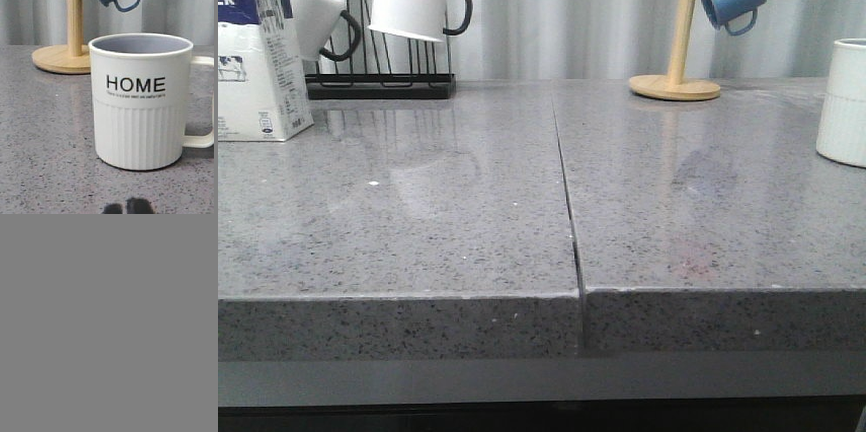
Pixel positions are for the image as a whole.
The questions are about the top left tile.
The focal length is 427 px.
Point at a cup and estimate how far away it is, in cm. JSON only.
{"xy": [140, 101], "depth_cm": 31.8}
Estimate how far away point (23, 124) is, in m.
0.428
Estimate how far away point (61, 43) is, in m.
0.782
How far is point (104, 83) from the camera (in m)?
0.321
